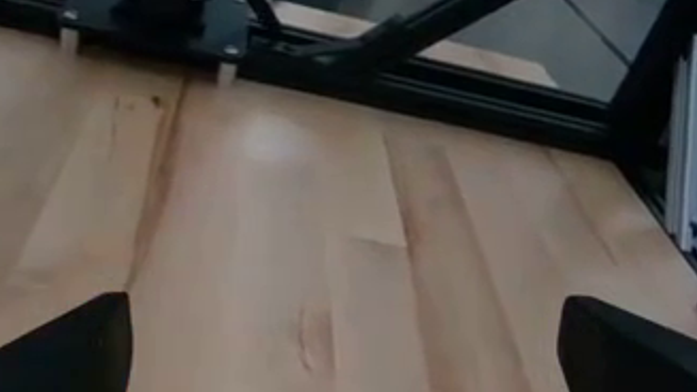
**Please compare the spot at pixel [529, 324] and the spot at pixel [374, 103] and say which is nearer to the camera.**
spot at pixel [529, 324]

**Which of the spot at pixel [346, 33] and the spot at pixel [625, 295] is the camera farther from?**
spot at pixel [346, 33]

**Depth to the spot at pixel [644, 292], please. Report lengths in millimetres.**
409

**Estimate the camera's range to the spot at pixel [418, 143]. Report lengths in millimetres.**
484

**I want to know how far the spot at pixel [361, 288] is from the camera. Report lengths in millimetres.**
338

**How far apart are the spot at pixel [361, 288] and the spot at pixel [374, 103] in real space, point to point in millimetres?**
205

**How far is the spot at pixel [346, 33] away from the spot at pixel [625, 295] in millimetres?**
326

